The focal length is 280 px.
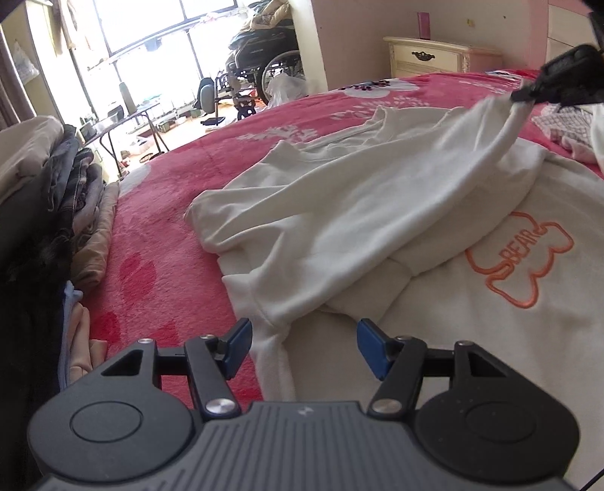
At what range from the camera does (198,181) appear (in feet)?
1.21

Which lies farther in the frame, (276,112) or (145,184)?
(276,112)

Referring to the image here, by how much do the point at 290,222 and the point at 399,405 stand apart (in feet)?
0.59

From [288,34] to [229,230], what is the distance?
1955 millimetres

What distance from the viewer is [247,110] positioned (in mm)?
1883

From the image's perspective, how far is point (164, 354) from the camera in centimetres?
9.1

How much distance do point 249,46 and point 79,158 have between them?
1.78 meters

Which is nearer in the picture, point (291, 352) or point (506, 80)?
point (291, 352)

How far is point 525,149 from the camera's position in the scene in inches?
11.56

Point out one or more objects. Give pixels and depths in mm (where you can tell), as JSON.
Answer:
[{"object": "cream nightstand", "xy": [427, 57], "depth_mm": 1075}, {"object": "wheelchair", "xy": [264, 64], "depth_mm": 1640}, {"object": "checked garment", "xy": [565, 128]}, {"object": "pink floral blanket", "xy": [161, 234], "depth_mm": 303}, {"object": "folding table", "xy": [124, 121]}, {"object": "white sweatshirt", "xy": [378, 210], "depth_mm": 222}]

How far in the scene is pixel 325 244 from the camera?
0.694ft

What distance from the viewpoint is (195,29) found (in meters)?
1.97

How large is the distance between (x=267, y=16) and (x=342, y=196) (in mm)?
1957

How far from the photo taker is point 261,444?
0.165ft

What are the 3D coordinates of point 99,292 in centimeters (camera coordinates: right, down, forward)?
(-22.9, 3.7, 25.3)

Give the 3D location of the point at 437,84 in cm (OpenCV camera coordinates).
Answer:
(34.3, -45.1, 57.2)

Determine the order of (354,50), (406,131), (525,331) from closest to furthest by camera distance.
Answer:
(525,331)
(406,131)
(354,50)

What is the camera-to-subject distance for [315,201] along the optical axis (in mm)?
247
